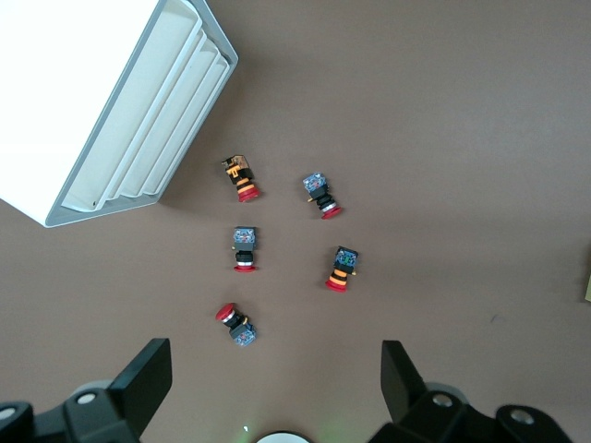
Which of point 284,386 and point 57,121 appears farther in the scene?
point 284,386

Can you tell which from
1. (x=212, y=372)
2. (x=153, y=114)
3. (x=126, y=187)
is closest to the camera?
(x=153, y=114)

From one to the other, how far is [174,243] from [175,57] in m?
0.343

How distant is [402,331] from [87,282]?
595 millimetres

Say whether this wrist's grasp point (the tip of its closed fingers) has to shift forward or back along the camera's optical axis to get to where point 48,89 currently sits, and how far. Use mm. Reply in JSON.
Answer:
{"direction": "forward", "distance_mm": 172}

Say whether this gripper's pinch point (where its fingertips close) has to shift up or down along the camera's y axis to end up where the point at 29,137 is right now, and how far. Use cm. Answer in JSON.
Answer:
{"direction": "up", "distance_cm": 14.7}

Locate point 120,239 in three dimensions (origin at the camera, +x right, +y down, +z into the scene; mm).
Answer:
(-323, 25, 648)

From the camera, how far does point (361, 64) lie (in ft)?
1.948

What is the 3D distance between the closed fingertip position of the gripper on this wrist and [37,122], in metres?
0.339

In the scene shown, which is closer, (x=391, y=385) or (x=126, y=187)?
(x=391, y=385)

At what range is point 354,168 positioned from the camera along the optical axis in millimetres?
621

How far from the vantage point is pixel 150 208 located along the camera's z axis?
2.092ft

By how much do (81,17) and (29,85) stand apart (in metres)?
0.081

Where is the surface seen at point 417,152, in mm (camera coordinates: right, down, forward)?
(206, -126, 616)

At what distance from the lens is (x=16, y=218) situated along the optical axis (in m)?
0.644

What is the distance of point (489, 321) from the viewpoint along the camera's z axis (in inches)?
26.13

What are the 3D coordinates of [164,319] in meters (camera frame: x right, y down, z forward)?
(-0.251, 0.178, 0.671)

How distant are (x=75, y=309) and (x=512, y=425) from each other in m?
0.756

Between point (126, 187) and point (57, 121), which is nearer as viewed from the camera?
point (57, 121)

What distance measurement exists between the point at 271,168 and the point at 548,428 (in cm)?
56.3

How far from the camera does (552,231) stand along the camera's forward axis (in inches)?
25.01

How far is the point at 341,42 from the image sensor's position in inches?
23.18

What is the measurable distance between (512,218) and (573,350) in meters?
0.289

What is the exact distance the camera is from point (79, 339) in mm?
679

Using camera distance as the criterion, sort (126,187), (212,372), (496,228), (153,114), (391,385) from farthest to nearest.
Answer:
1. (212,372)
2. (496,228)
3. (126,187)
4. (153,114)
5. (391,385)

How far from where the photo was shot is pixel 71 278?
0.660 meters

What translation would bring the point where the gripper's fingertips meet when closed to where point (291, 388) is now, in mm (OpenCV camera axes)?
(-3, 253, 526)
